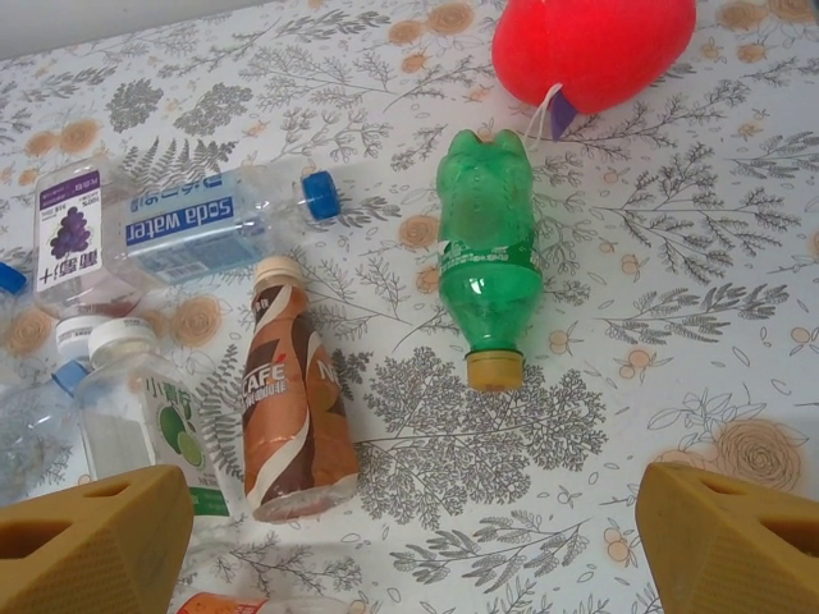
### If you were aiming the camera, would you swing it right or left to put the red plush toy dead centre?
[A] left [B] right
[B] right

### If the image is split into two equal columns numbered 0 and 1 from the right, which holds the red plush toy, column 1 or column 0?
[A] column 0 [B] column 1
[A] column 0

